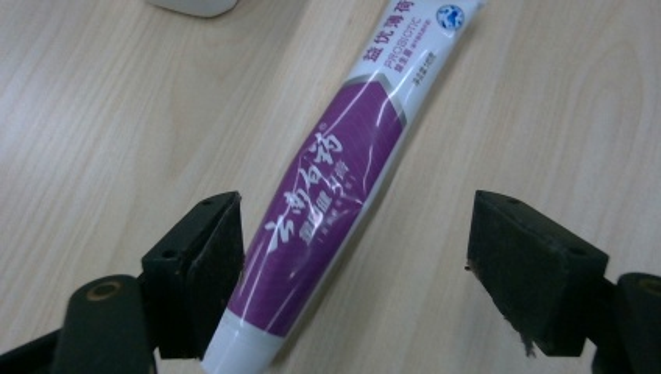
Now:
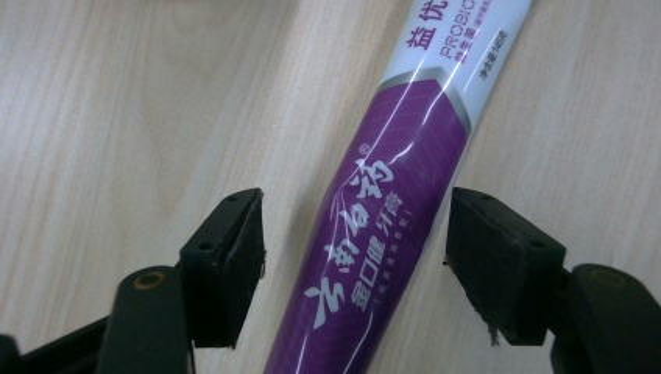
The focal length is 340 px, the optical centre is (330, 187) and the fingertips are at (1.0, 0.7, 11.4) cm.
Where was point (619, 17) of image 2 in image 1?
[530, 56]
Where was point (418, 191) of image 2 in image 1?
[361, 163]
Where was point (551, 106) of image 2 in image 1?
[477, 115]
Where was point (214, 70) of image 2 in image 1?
[226, 74]
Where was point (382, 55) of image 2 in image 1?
[351, 70]
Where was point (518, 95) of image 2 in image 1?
[452, 106]
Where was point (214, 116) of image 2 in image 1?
[221, 107]
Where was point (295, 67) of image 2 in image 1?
[286, 75]
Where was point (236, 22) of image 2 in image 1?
[248, 42]
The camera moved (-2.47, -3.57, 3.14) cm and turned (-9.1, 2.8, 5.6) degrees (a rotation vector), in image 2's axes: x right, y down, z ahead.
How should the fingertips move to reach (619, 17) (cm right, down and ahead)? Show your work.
Match in image 1: (530, 56)
Lens distortion: small
With the camera's turn undone = (530, 56) rotated by (9.1, -2.8, -5.6) degrees = (507, -26)
Shift in x = 507 - 619 = -112 px
Pixels from centre = 507 - 330 = 177 px
Depth = (focal length * move right - pixels from centre * move ahead) / shift = (340 * (-2.47) - 177 * 3.14) / (-112) = (-839.8 - 555.78) / (-112) = -1395.58 / (-112) = 12.5 cm
Right of the camera = (x - centre x) * depth / focal length = (619 - 330) * 12.5 / 340 = 10.6 cm
Down from the camera = (y - centre y) * depth / focal length = (17 - 187) * 12.5 / 340 = -6.2 cm
Offset = (right, down, depth) - fingertips = (10.6, -6.2, 12.5) - (1.0, 0.7, 11.4) = (9.6, -6.9, 1.1) cm
Would closing now pinch that exact spot? no
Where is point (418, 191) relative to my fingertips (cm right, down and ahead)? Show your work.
Match in image 1: (361, 163)
Lens distortion: small
With the camera's turn undone = (361, 163) rotated by (9.1, -2.8, -5.6) degrees = (340, 106)
Shift in y = 106 - 191 = -85 px
Pixels from centre = 106 - 187 = -81 px
Depth = (focal length * move down - pixels from centre * move ahead) / shift = (340 * (-3.57) - (-81) * 3.14) / (-85) = (-1213.8 - (-254.34)) / (-85) = -959.46 / (-85) = 11.3 cm
Right of the camera = (x - centre x) * depth / focal length = (418 - 330) * 11.3 / 340 = 2.9 cm
Down from the camera = (y - centre y) * depth / focal length = (191 - 187) * 11.3 / 340 = 0.1 cm
Offset = (right, down, depth) - fingertips = (2.9, 0.1, 11.3) - (1.0, 0.7, 11.4) = (1.9, -0.6, -0.1) cm
Would closing now pinch that exact spot? yes
